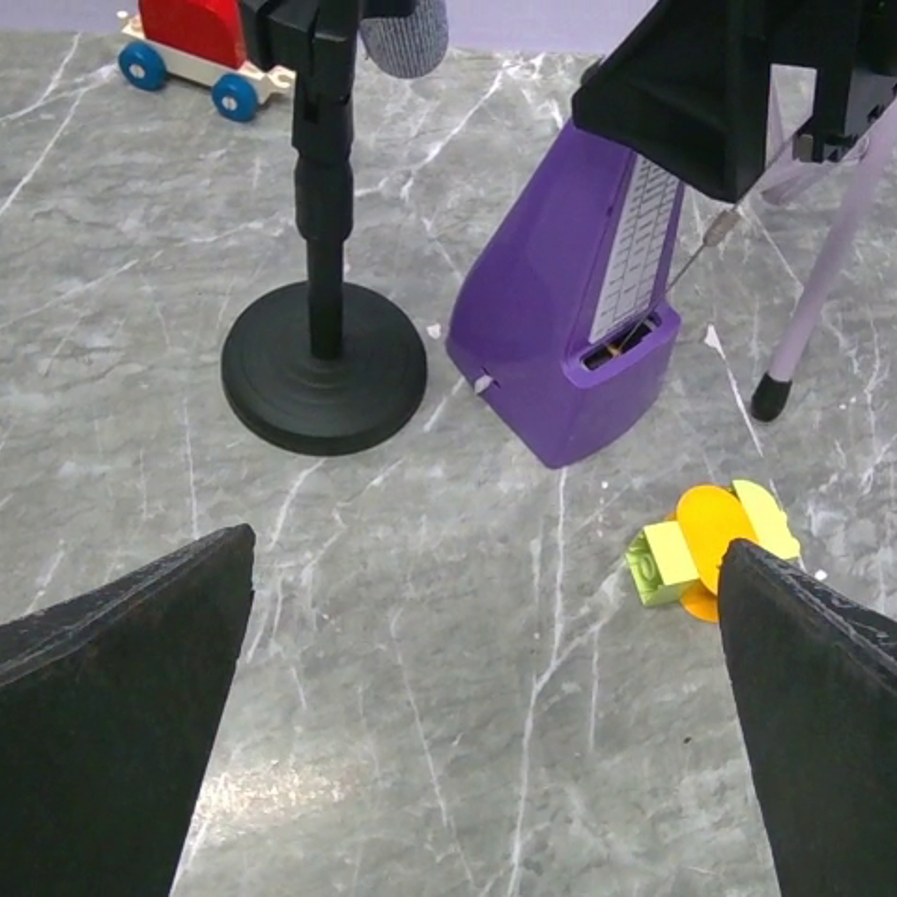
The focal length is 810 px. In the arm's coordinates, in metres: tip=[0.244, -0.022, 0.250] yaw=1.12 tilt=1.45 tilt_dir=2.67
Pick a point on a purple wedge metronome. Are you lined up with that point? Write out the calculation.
Purple wedge metronome: pixel (565, 318)
Going straight down, the gripper lands at: (404, 784)
Gap right in the picture ≈ 0.053 m
Gap up in the picture ≈ 0.193 m
Picture right, in the arm's axes = (cos(yaw), sin(yaw)) = (cos(1.12), sin(1.12)) = (0.436, 0.900)
Picture up, in the arm's axes = (-sin(yaw), cos(yaw)) = (-0.900, 0.436)
Move = gap right · picture right + gap up · picture up = 0.053 · (0.436, 0.900) + 0.193 · (-0.900, 0.436) = (-0.151, 0.132) m
New position = tip + move = (0.244, -0.022) + (-0.151, 0.132) = (0.093, 0.110) m
Distance to move = √((-0.151)² + 0.132²) = 0.201 m
Lined up (within 0.02 m)? 0.201 ≥ 0.02, so no
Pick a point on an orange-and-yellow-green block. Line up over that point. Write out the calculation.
Orange-and-yellow-green block: pixel (679, 546)
Going straight down, the gripper lands at: (404, 784)
Gap right in the picture ≈ 0.123 m
Gap up in the picture ≈ 0.109 m
Picture right, in the arm's axes = (cos(yaw), sin(yaw)) = (cos(1.12), sin(1.12)) = (0.436, 0.900)
Picture up, in the arm's axes = (-sin(yaw), cos(yaw)) = (-0.900, 0.436)
Move = gap right · picture right + gap up · picture up = 0.123 · (0.436, 0.900) + 0.109 · (-0.900, 0.436) = (-0.044, 0.158) m
New position = tip + move = (0.244, -0.022) + (-0.044, 0.158) = (0.200, 0.136) m
Distance to move = √((-0.044)² + 0.158²) = 0.164 m
Lined up already (within 0.02 m)? 0.164 ≥ 0.02, so no
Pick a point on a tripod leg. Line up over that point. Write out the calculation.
Tripod leg: pixel (767, 402)
Going straight down, the gripper lands at: (404, 784)
Gap right in the picture ≈ 0.193 m
Gap up in the picture ≈ 0.217 m
Picture right, in the arm's axes = (cos(yaw), sin(yaw)) = (cos(1.12), sin(1.12)) = (0.436, 0.900)
Picture up, in the arm's axes = (-sin(yaw), cos(yaw)) = (-0.900, 0.436)
Move = gap right · picture right + gap up · picture up = 0.193 · (0.436, 0.900) + 0.217 · (-0.900, 0.436) = (-0.111, 0.268) m
New position = tip + move = (0.244, -0.022) + (-0.111, 0.268) = (0.133, 0.246) m
Distance to move = √((-0.111)² + 0.268²) = 0.290 m
Lined up already (within 0.02 m)? 0.290 ≥ 0.02, so no
